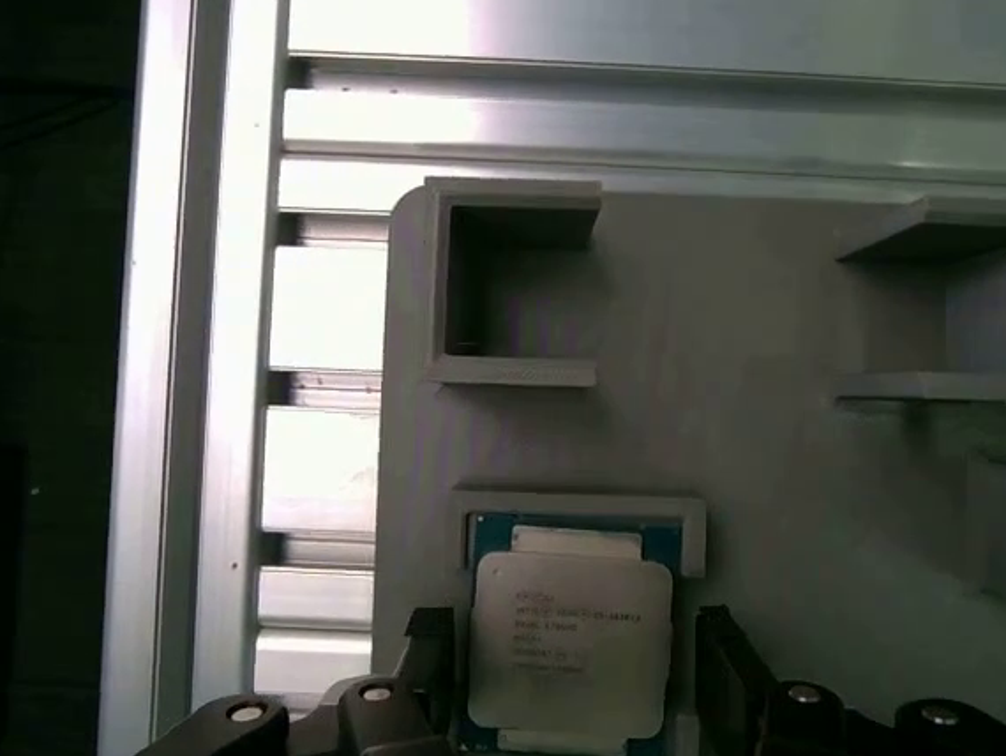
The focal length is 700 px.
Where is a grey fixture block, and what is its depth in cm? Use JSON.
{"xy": [978, 295], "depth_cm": 15.5}
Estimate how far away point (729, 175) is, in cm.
17.8
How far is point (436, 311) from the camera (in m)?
0.128
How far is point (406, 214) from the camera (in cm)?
17.0
